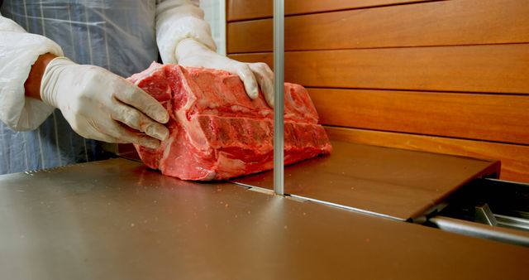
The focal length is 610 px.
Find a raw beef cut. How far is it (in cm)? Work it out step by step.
Position in the image: (224, 124)
Opposite edges: (130, 79), (328, 141)
Size in pixels = √((328 − 130)² + (141 − 79)²) = 207 px
Actual size ≈ 29.4 cm
Distance = focal length × actual size ÷ size in pixels = 610 × 29.4 ÷ 207 = 86.6 cm
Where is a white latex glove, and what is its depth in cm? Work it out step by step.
Position in the image: (103, 103)
Opposite edges: (44, 75), (166, 135)
Size in pixels = √((166 − 44)² + (135 − 75)²) = 136 px
Actual size ≈ 18.5 cm
Distance = focal length × actual size ÷ size in pixels = 610 × 18.5 ÷ 136 = 83.0 cm
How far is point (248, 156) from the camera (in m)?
0.869
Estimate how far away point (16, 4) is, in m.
0.967
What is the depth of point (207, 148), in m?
0.825
